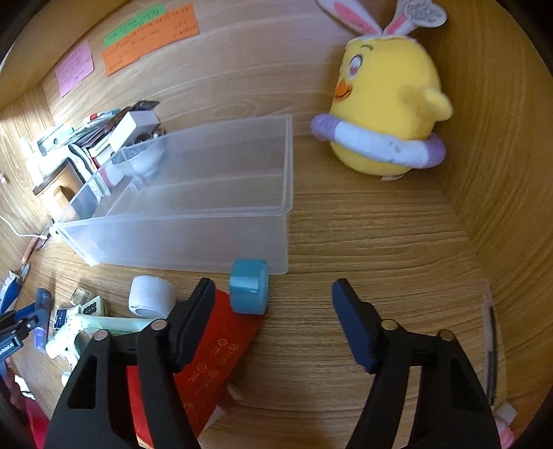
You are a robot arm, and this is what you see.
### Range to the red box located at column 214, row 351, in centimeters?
11.2 centimeters

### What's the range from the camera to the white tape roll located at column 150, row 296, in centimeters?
12.8 centimeters

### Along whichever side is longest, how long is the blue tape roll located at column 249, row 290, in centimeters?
3.6 centimeters

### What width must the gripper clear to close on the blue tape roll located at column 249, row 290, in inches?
1.0 inches

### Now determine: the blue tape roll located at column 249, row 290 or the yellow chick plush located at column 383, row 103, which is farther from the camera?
the yellow chick plush

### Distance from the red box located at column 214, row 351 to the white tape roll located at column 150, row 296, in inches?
2.4 inches

